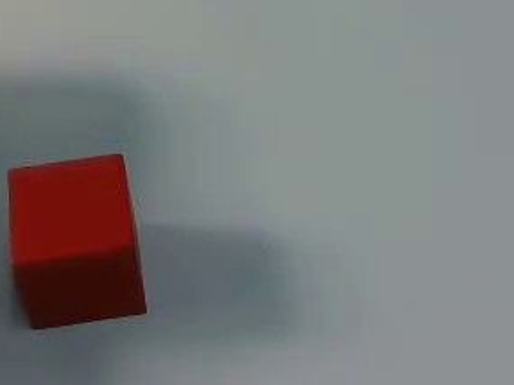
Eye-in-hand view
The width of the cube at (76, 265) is 1.9 in.
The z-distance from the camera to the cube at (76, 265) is 16.7 in.
